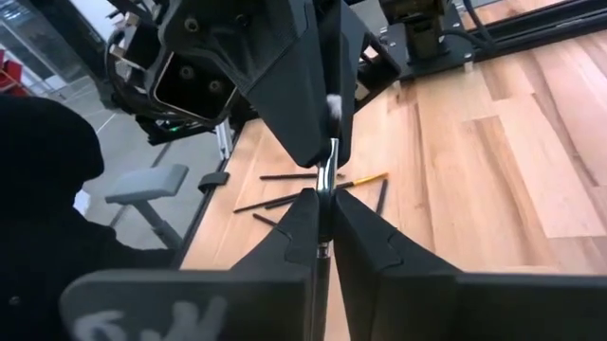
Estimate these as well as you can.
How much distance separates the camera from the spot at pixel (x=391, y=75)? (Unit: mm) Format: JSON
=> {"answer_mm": 199}
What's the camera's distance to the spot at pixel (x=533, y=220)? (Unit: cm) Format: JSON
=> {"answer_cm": 28.1}
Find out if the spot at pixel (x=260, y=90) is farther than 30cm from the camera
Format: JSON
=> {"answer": false}
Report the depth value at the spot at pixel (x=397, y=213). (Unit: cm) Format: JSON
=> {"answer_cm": 34.5}
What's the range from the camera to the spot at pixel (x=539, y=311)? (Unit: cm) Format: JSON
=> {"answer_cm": 3.6}
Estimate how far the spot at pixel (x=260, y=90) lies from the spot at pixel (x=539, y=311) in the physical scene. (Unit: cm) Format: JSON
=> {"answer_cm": 9.8}
